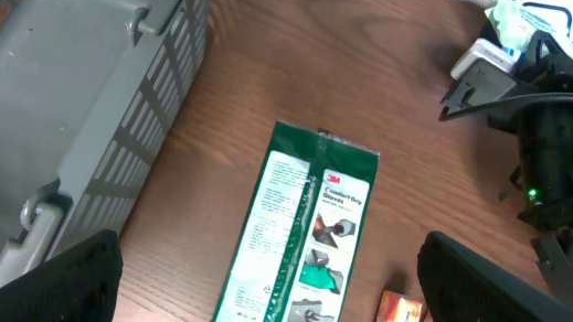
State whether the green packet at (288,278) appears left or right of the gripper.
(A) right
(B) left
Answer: A
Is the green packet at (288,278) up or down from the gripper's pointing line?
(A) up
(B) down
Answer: B
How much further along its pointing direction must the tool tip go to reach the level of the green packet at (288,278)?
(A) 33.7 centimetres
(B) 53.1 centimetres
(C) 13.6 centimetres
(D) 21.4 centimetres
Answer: D
